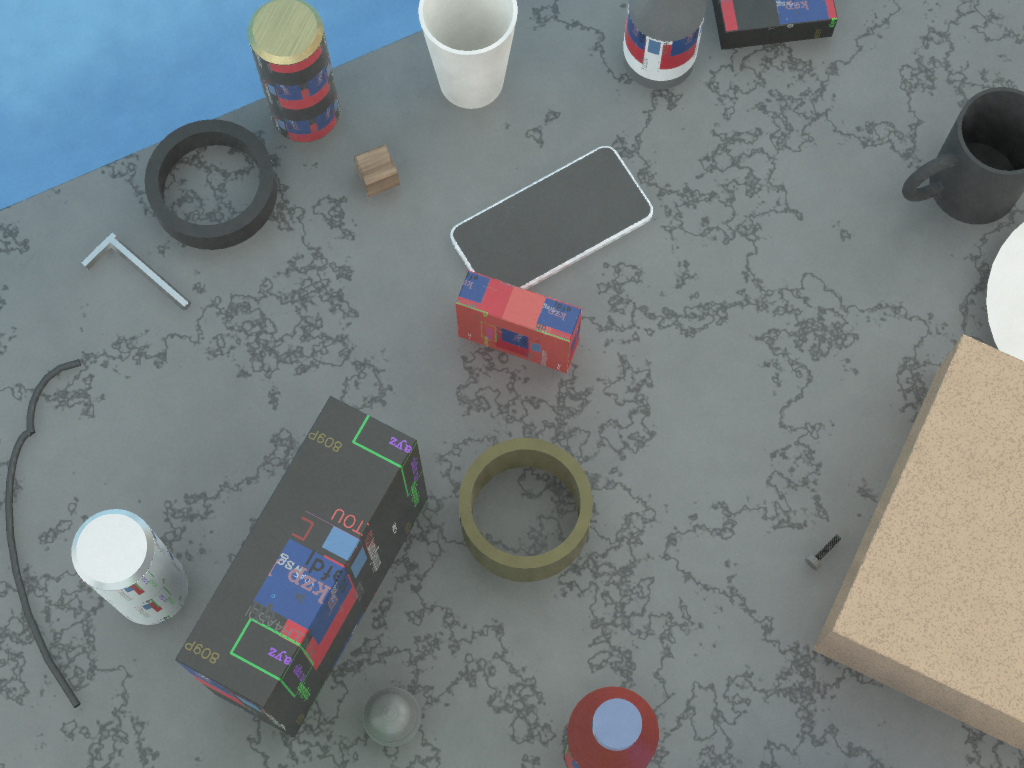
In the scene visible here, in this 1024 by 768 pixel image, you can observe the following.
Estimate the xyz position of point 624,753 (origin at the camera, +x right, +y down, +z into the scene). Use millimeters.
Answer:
(69, 228, 1111)

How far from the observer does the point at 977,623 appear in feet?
3.893

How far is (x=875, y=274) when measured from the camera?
4.417 feet

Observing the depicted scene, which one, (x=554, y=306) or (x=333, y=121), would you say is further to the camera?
(x=333, y=121)

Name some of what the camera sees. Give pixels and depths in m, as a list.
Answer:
- can (129, 566): 1.144 m
- hex key (138, 265): 1.341 m

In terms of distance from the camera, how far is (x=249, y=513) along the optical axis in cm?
129.2

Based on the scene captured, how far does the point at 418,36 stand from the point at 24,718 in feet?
1.934

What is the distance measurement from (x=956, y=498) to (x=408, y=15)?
0.755 meters

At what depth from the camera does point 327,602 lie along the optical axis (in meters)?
1.122

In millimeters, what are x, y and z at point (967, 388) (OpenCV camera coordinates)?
(312, 3, 1235)

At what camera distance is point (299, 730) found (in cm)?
124.6

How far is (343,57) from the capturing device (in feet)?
5.616

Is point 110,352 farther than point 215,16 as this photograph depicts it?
No

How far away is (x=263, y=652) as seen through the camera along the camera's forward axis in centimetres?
110.3

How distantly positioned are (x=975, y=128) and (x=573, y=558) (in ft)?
1.456

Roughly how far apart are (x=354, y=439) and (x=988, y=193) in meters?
0.503

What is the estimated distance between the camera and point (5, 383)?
52.03 inches

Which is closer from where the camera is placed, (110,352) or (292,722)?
(292,722)
